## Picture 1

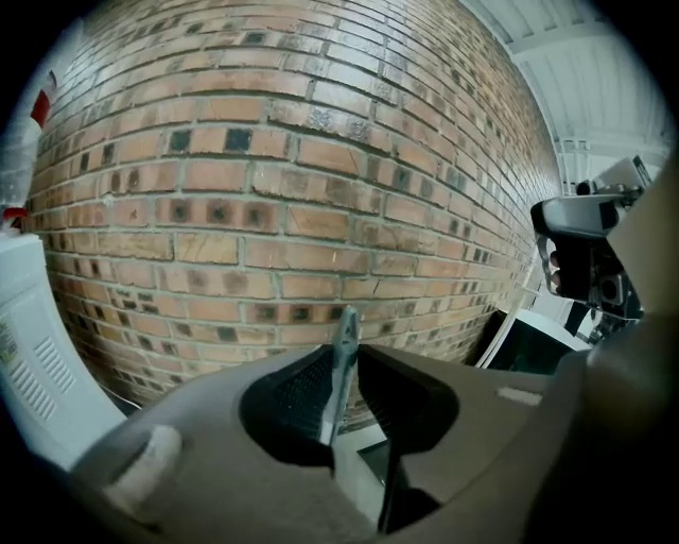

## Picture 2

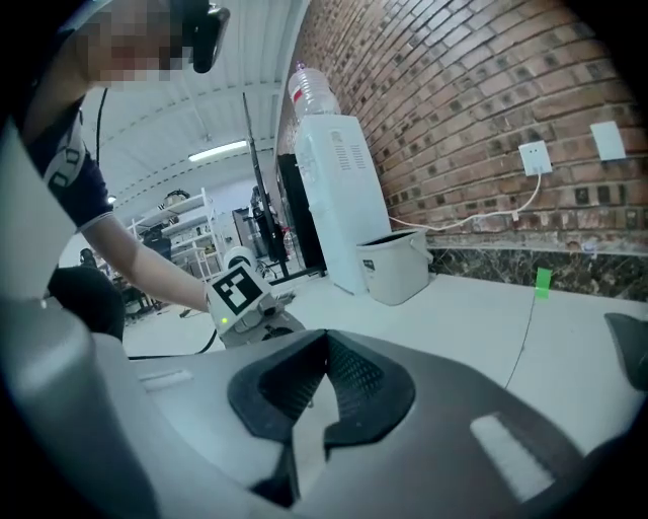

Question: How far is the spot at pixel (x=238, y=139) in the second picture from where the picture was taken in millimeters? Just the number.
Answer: 2617

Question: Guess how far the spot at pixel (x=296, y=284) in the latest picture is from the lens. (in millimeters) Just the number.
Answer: 1113

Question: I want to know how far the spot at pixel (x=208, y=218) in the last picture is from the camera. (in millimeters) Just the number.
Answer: 2593

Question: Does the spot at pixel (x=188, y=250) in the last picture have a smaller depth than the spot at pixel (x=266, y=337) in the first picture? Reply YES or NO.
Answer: NO

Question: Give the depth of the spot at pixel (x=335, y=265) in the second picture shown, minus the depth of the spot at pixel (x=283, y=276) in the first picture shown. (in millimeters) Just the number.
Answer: 486

